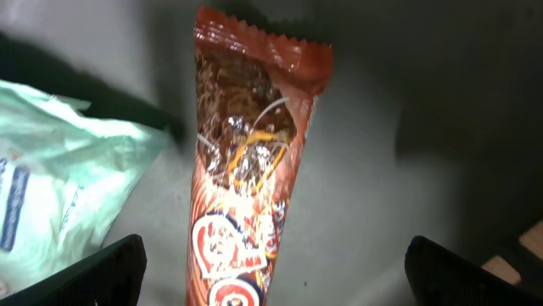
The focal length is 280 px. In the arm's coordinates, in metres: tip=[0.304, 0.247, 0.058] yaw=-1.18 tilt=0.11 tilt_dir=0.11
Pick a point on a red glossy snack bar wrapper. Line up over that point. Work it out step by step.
Red glossy snack bar wrapper: pixel (265, 71)
Where the gripper would land: (269, 197)
Gap right in the image ≈ -0.002 m
Gap up in the image ≈ 0.058 m
Image right, in the arm's axes = (cos(yaw), sin(yaw)) = (cos(-1.18), sin(-1.18)) = (0.381, -0.925)
Image up, in the arm's axes = (-sin(yaw), cos(yaw)) = (0.925, 0.381)
Move = gap right × image right + gap up × image up = -0.002 × (0.381, -0.925) + 0.058 × (0.925, 0.381) = (0.053, 0.024) m
Goal = tip + move = (0.304, 0.247) + (0.053, 0.024) = (0.357, 0.271) m
Distance to move = √(0.053² + 0.024²) = 0.058 m
Lined up before moving (within 0.02 m)? 0.058 ≥ 0.02, so no
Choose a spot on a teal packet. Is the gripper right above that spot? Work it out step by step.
Teal packet: pixel (76, 158)
Where the gripper would land: (269, 197)
Gap right in the image ≈ -0.070 m
Gap up in the image ≈ 0.028 m
Image right, in the arm's axes = (cos(yaw), sin(yaw)) = (cos(-1.18), sin(-1.18)) = (0.381, -0.925)
Image up, in the arm's axes = (-sin(yaw), cos(yaw)) = (0.925, 0.381)
Move = gap right × image right + gap up × image up = -0.070 × (0.381, -0.925) + 0.028 × (0.925, 0.381) = (-0.001, 0.075) m
Goal = tip + move = (0.304, 0.247) + (-0.001, 0.075) = (0.303, 0.322) m
Distance to move = √((-0.001)² + 0.075²) = 0.075 m
Lined up (within 0.02 m)? 0.075 ≥ 0.02, so no
